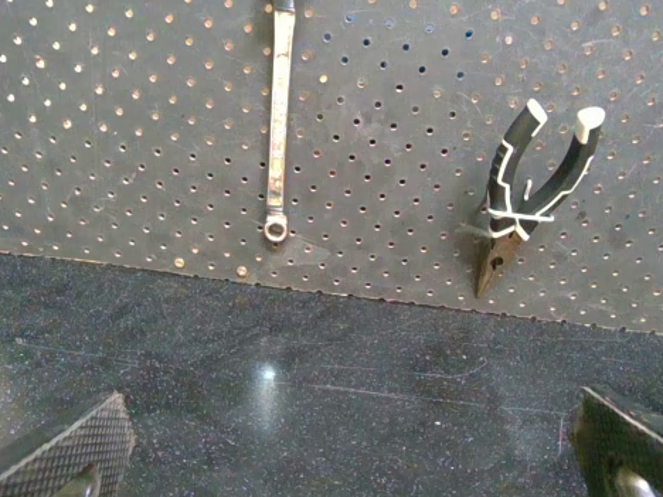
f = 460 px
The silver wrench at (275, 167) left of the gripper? yes
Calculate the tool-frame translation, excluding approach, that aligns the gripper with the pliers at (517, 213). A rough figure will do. right: 0.11 m / down: 0.04 m
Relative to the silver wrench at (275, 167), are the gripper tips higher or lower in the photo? lower
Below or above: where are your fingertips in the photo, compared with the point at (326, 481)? above
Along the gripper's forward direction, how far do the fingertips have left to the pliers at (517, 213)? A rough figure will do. about 0.23 m
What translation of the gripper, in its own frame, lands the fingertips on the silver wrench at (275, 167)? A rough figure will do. left: 0.06 m / down: 0.02 m / forward: 0.25 m
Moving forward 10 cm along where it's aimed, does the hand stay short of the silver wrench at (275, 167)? yes
